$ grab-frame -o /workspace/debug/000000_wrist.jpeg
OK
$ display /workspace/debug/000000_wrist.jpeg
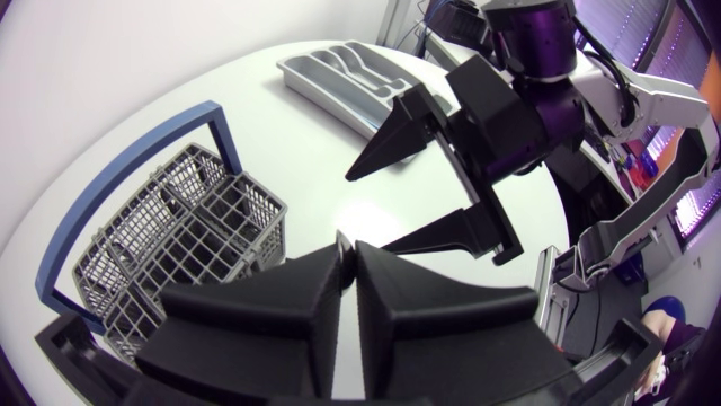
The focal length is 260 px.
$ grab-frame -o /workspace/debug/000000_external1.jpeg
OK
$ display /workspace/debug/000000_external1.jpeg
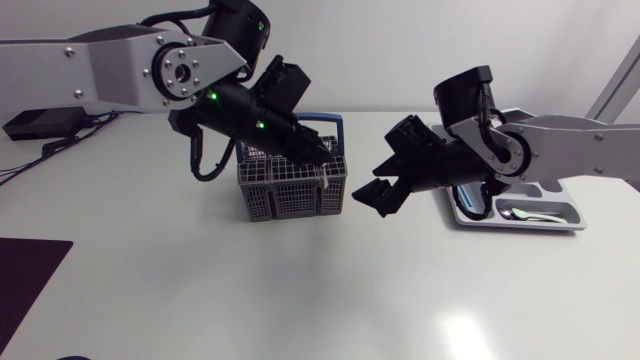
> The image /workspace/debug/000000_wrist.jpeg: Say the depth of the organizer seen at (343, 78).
The organizer seen at (343, 78) sits about 52.3 cm away.
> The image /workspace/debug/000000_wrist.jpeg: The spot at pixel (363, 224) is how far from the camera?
The spot at pixel (363, 224) sits about 37.6 cm away.
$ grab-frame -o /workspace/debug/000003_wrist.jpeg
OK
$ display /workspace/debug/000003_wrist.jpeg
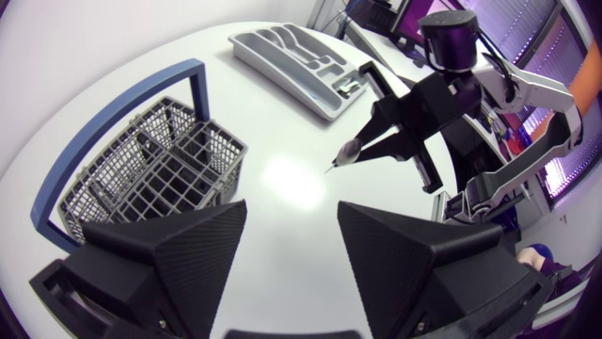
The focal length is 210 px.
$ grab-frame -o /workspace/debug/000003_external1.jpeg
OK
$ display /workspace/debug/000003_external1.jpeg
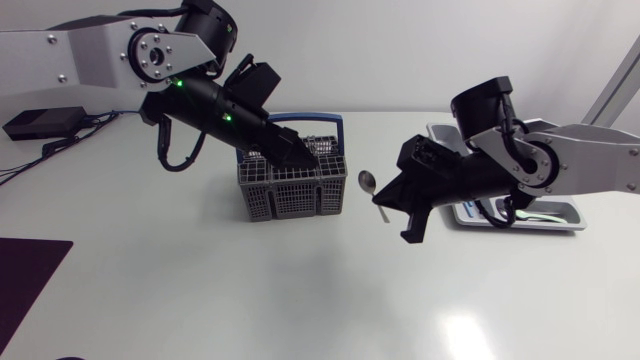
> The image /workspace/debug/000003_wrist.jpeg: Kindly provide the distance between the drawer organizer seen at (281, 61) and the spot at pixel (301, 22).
Around 87.8 cm, point to point.
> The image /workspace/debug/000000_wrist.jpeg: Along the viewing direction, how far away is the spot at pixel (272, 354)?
That's 3.4 cm.
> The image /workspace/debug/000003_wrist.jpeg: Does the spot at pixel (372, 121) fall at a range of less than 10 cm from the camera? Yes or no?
no
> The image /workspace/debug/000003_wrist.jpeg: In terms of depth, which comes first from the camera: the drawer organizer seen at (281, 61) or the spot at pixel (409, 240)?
The spot at pixel (409, 240) sits closer.
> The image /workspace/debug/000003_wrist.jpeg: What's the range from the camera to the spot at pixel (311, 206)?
It's roughly 35.9 cm from the lens.
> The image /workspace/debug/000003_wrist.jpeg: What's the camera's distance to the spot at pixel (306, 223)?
It's roughly 33.8 cm from the lens.
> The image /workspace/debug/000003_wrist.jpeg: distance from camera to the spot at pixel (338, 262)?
That's 31.4 cm.
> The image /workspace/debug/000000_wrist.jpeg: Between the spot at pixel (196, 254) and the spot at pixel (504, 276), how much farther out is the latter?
The spot at pixel (504, 276) is farther by 17.6 cm.
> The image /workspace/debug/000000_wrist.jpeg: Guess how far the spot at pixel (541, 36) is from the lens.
11.8 cm, roughly.
